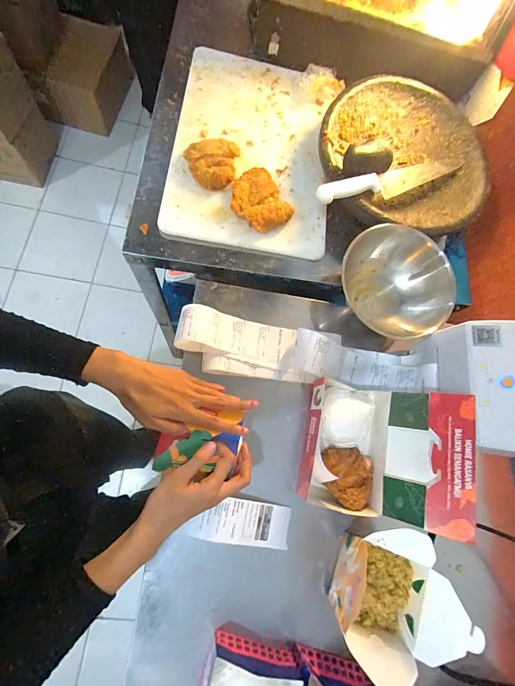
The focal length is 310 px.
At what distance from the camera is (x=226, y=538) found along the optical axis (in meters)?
0.422

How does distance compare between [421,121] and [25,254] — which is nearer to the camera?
[421,121]

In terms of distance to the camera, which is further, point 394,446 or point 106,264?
point 106,264

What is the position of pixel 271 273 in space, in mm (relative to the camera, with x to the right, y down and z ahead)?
(26, -124, 556)

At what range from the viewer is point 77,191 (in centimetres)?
143.4

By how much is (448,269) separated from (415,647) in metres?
0.500

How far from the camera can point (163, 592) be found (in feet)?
1.377

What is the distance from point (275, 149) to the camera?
619 mm

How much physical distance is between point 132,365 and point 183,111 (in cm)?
52.5

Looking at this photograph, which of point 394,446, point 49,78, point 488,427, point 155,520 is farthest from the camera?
point 49,78

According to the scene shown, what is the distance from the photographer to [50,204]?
139.5 cm

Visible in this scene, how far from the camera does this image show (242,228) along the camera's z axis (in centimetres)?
55.5

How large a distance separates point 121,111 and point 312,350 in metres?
1.689

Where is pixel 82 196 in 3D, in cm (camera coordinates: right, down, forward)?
(-80.7, -67.4, 143.6)

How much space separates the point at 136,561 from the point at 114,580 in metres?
0.025

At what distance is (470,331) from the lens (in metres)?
0.422

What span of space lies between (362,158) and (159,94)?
16.42 inches

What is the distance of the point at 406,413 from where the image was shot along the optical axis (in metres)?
0.449

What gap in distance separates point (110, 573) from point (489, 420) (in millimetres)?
469

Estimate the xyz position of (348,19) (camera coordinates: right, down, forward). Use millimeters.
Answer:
(182, -644, 621)

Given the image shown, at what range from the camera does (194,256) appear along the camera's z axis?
1.782 feet

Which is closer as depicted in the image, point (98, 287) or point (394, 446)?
point (394, 446)

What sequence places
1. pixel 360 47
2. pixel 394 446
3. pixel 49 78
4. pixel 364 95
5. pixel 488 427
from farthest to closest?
pixel 49 78 > pixel 360 47 > pixel 364 95 > pixel 394 446 > pixel 488 427
